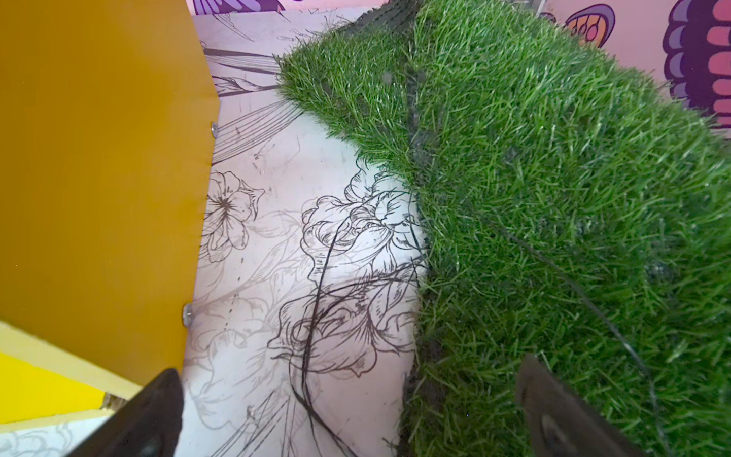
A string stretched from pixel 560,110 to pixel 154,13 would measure 8 inches.
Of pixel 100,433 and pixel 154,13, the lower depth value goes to pixel 100,433.
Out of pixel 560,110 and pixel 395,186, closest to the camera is pixel 560,110.
